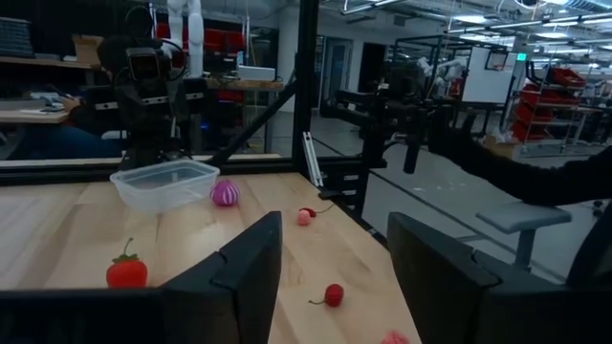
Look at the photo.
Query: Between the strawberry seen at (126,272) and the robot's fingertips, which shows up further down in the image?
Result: In the image, the strawberry seen at (126,272) appears further down.
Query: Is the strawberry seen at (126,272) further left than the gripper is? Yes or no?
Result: yes
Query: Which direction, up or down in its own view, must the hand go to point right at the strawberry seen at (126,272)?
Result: Move the hand down.
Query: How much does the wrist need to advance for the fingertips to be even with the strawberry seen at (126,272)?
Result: 7.3 inches or so.
